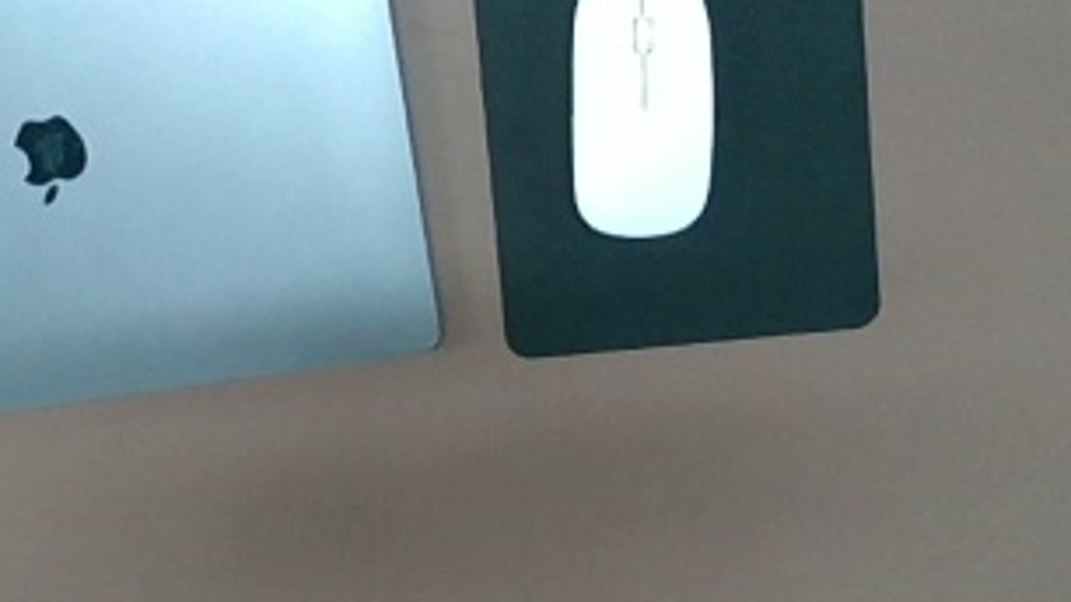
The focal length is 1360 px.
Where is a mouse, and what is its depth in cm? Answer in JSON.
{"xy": [638, 22], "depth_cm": 57.6}
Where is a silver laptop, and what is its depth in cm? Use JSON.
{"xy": [64, 155], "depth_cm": 58.3}
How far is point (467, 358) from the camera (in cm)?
59.9
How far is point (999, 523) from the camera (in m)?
0.598
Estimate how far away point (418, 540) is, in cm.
61.1
